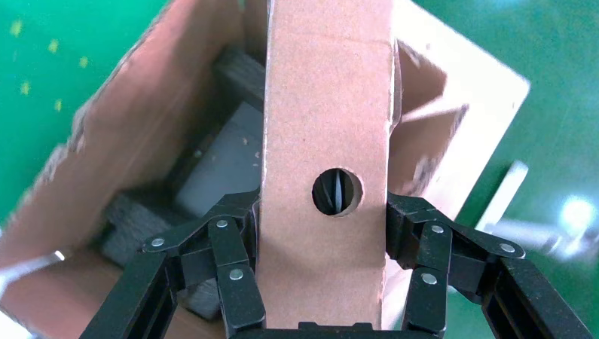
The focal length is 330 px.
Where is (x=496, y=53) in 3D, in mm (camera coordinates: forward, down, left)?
(563, -199, -339)

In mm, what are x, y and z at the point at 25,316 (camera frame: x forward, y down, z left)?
(314, 142, 265)

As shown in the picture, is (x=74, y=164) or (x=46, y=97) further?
(x=46, y=97)

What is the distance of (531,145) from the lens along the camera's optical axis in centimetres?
57.8

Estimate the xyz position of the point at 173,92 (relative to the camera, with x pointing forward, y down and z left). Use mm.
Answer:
(415, -97, 159)

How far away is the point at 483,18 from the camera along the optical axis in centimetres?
55.8

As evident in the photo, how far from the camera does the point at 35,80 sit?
1.576 feet

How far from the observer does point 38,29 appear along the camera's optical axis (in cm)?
47.9

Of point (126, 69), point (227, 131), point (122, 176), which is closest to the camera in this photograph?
point (126, 69)

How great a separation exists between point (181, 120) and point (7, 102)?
0.837 ft

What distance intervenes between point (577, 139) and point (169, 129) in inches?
27.26

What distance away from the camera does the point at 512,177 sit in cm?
57.6

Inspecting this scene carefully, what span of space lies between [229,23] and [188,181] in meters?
0.256

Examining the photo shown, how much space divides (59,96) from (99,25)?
0.394ft

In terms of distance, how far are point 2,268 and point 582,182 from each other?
2.809 ft

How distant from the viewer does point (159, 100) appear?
0.398 metres

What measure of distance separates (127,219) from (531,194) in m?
0.661

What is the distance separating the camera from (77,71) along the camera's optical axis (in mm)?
487

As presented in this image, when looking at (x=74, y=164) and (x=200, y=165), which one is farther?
(x=200, y=165)

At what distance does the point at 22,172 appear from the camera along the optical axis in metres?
0.486

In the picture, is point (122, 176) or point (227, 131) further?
point (227, 131)

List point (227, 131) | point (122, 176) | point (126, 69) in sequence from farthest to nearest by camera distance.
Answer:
point (227, 131)
point (122, 176)
point (126, 69)

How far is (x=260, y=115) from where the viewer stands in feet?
1.780
